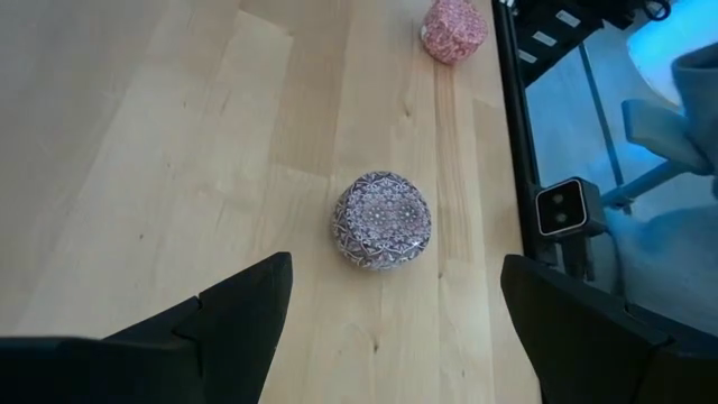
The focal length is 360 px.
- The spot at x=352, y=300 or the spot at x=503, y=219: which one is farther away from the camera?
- The spot at x=503, y=219
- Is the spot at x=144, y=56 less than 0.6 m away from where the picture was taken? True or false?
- True
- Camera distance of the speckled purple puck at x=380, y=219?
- About 0.231 m
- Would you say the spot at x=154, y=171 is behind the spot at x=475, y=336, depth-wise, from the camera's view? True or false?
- False
